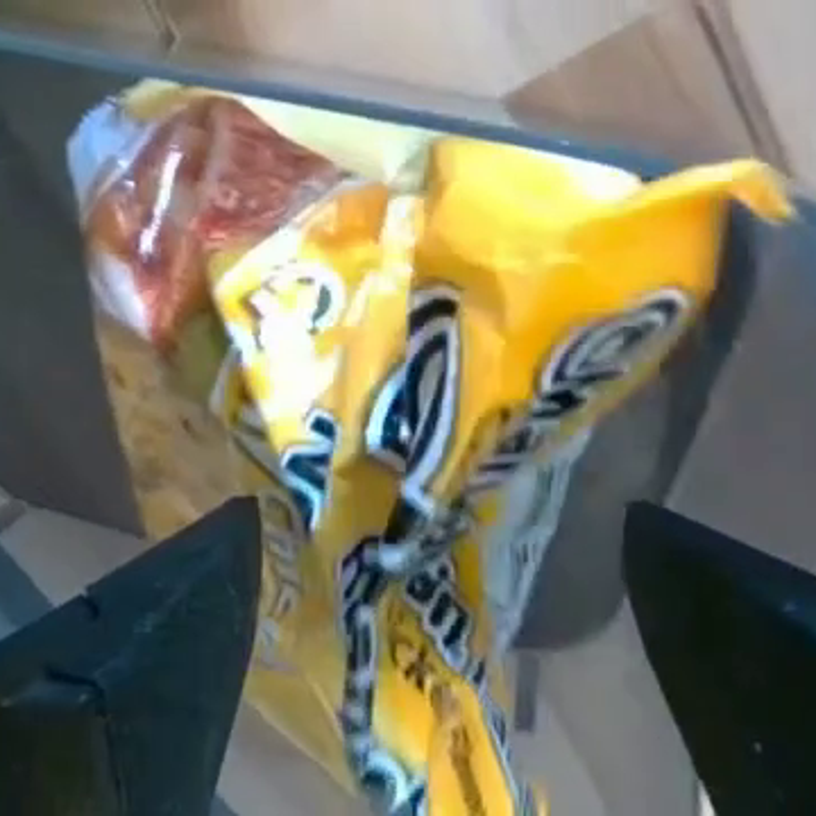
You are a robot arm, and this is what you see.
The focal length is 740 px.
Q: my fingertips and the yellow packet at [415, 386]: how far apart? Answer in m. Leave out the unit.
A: 0.024
